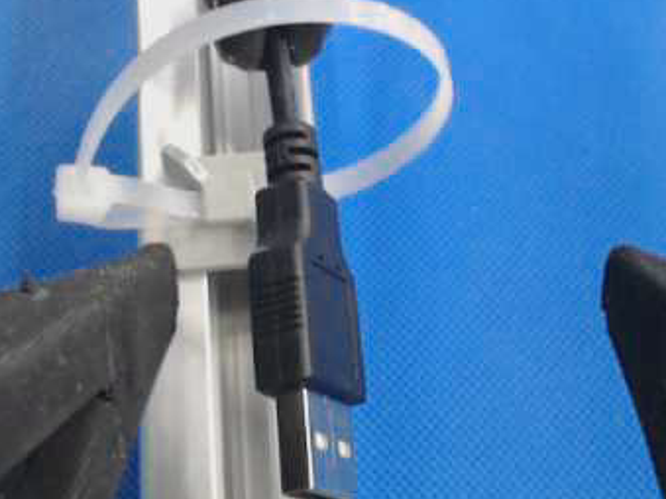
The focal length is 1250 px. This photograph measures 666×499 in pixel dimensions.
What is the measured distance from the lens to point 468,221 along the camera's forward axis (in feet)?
0.77

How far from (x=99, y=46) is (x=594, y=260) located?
0.341 ft

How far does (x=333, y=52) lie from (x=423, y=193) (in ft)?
0.12

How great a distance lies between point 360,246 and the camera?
22.9 cm

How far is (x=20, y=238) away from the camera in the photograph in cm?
22.4

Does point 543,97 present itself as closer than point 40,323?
No

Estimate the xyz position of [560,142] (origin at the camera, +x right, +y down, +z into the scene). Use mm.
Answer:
(45, -21, 244)

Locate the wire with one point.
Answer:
(305, 336)

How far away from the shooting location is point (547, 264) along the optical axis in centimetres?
23.1

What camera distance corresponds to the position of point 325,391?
0.476 feet

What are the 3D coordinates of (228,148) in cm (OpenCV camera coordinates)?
(-1.7, -1.7, 20.9)

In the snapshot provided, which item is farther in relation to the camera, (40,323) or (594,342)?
(594,342)

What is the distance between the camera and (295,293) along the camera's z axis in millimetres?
147

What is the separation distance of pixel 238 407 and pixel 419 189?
0.220 ft

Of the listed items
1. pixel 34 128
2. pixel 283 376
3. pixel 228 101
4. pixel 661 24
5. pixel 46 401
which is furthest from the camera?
pixel 661 24

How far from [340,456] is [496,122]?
11.5 centimetres

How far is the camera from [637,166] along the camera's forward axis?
0.24 metres

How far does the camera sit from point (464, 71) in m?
0.25
